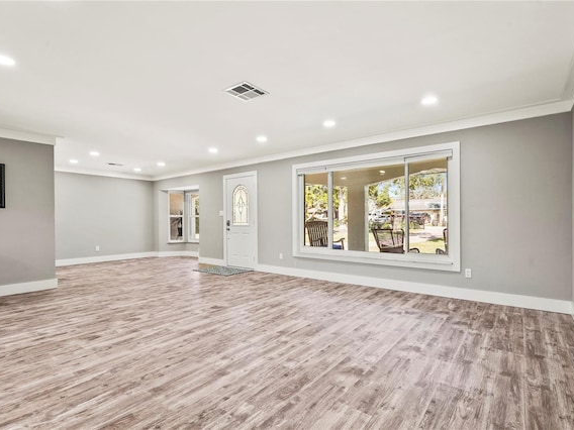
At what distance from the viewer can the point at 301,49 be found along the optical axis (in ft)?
8.07

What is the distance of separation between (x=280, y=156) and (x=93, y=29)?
418 cm

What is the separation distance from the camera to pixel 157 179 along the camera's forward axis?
9379mm

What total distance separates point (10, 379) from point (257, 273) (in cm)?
439

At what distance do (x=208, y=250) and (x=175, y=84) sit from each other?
5347 millimetres

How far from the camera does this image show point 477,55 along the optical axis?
8.22ft

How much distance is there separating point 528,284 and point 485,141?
186 centimetres

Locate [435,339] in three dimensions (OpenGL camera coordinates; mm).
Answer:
(1349, -1136, -2781)

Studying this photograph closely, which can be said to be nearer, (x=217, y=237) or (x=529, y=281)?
(x=529, y=281)

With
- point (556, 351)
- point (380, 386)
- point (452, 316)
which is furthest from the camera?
point (452, 316)

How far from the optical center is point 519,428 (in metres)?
1.59

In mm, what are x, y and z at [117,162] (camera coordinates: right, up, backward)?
(-3859, 1212, -7198)

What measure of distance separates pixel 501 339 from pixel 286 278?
3.63 metres

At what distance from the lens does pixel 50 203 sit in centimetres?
516

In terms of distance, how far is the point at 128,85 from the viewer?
122 inches

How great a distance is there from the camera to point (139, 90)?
321 centimetres

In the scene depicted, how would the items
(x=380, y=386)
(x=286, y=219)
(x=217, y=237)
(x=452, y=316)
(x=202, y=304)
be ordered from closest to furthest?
1. (x=380, y=386)
2. (x=452, y=316)
3. (x=202, y=304)
4. (x=286, y=219)
5. (x=217, y=237)

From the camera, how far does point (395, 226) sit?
495 centimetres

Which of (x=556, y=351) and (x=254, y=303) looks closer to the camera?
(x=556, y=351)

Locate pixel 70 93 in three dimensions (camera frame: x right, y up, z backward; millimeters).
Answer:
(-2271, 1278, -3322)

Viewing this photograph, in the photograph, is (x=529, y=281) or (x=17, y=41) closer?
(x=17, y=41)

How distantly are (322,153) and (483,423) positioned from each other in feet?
15.2

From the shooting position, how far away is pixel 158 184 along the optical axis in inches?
370
